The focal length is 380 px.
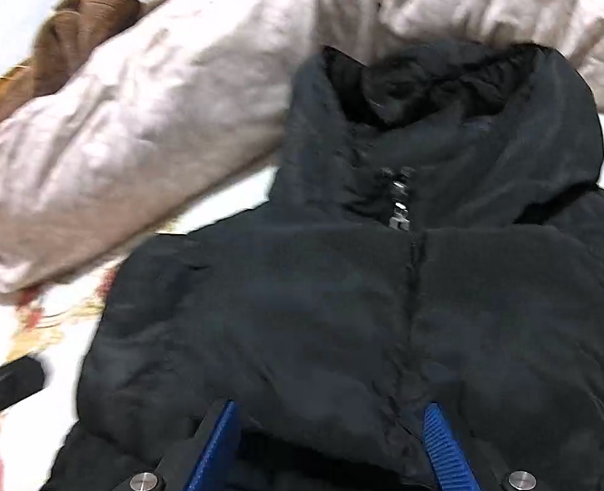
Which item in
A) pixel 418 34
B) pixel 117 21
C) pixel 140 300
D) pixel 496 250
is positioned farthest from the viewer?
pixel 117 21

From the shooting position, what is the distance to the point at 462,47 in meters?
0.347

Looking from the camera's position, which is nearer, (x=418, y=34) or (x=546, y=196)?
(x=546, y=196)

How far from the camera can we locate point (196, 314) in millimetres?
229

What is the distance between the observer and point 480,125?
257 millimetres

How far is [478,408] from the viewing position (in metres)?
0.128

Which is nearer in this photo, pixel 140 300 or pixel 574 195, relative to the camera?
pixel 574 195

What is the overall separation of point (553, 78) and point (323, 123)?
0.196 metres

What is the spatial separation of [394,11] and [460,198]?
0.941 ft

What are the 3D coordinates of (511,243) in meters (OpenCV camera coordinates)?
(0.101, -0.004, 0.165)

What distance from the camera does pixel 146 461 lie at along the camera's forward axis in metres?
0.187

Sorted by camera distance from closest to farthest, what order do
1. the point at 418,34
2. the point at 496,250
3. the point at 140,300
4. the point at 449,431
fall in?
the point at 449,431, the point at 496,250, the point at 140,300, the point at 418,34

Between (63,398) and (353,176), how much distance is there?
0.348 meters

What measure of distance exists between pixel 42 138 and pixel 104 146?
10.0 cm

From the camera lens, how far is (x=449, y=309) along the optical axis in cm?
16.3

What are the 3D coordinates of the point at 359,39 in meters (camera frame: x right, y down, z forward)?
(0.063, -0.253, 0.411)

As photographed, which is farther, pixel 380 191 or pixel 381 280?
pixel 380 191

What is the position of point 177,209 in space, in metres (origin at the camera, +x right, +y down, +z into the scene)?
(-0.160, -0.050, 0.472)

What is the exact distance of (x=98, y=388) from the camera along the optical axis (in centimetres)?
22.7

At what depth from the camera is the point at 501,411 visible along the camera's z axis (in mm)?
123

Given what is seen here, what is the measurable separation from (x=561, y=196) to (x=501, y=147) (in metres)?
0.054

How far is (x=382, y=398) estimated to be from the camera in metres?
0.148

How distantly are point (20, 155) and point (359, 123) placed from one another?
0.422 meters
